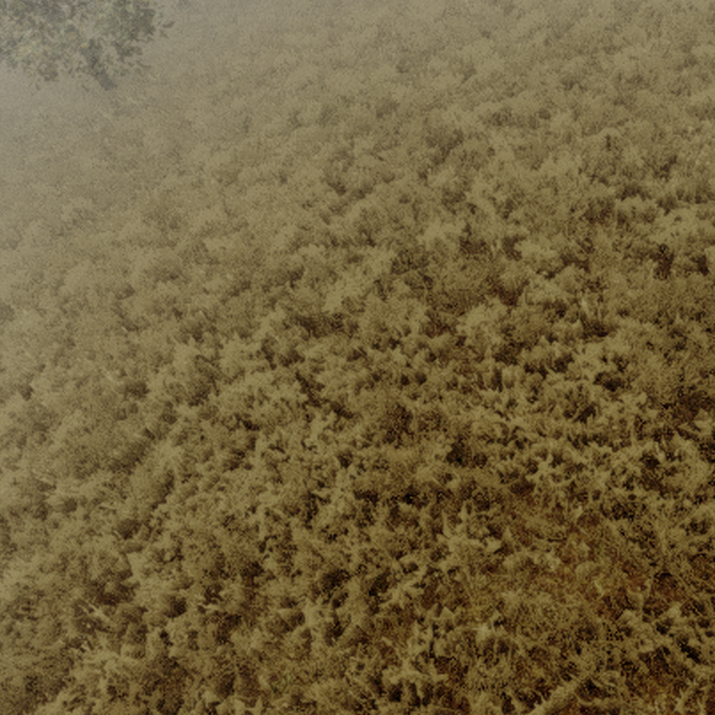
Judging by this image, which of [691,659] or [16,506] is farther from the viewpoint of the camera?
[16,506]

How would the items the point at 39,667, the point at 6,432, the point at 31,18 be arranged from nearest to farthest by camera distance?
the point at 39,667 < the point at 6,432 < the point at 31,18

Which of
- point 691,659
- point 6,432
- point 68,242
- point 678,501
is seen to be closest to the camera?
point 691,659

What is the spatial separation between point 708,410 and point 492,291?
286 centimetres

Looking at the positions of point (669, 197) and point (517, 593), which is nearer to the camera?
point (517, 593)

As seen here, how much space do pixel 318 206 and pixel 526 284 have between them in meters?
3.88

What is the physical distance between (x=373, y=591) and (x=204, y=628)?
1.67m

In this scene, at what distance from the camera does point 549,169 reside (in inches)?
306

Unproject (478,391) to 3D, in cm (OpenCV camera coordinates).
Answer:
(132, 34, 618)

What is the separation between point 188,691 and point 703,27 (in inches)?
442

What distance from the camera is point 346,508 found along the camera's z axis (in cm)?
579

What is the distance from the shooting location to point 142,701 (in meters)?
5.56

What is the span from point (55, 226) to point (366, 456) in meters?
9.38

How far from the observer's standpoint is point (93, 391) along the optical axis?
27.5ft

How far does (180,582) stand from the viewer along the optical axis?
20.1 ft

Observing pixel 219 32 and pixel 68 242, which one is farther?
pixel 219 32

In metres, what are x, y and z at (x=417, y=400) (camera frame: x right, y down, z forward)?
(0.68, 0.44, 6.37)

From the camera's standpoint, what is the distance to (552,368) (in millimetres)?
6388

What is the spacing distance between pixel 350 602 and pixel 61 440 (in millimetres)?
4466

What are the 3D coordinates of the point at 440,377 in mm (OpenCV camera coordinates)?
(946, 188, 6407)

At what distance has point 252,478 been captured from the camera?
606 cm

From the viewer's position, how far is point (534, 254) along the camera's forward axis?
6.76m

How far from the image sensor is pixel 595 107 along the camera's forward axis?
26.2ft
